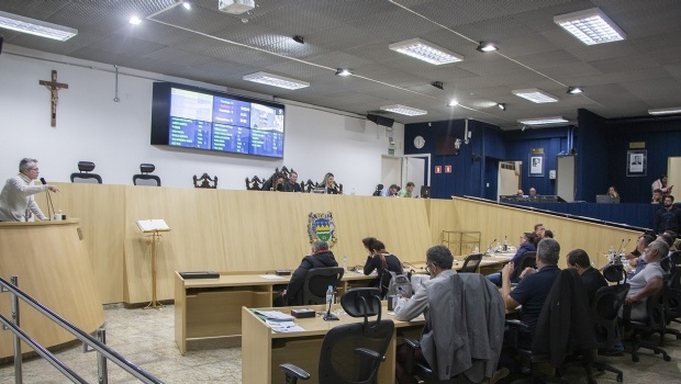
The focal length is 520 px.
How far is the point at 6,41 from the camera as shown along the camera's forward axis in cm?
857

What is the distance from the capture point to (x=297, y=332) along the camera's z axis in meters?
3.69

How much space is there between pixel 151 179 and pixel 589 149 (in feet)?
36.1

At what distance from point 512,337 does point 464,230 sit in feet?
26.4

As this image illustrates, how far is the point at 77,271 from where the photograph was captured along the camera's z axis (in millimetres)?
5746

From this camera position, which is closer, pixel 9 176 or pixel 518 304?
pixel 518 304

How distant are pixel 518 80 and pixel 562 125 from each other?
6528mm

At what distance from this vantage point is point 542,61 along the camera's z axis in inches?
345

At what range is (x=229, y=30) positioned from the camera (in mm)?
7648

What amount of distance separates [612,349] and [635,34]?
443 cm

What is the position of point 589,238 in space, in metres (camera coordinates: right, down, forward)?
(4.96, 0.93, 10.40)

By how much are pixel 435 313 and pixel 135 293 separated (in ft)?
17.5

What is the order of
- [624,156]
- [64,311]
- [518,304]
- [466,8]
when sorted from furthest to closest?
1. [624,156]
2. [466,8]
3. [64,311]
4. [518,304]

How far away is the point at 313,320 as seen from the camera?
411cm

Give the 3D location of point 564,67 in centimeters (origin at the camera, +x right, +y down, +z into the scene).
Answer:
(390, -217, 910)

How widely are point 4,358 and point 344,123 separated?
10.7 m

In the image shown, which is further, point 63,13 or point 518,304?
point 63,13

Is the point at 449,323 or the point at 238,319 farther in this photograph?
the point at 238,319

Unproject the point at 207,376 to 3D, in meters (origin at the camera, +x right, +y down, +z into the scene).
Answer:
(-1.23, 1.71, 4.82)

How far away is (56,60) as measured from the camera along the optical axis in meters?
9.29

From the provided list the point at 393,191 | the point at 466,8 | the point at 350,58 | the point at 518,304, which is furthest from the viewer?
the point at 393,191

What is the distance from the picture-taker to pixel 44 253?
5.32m

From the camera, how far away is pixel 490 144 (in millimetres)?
16391
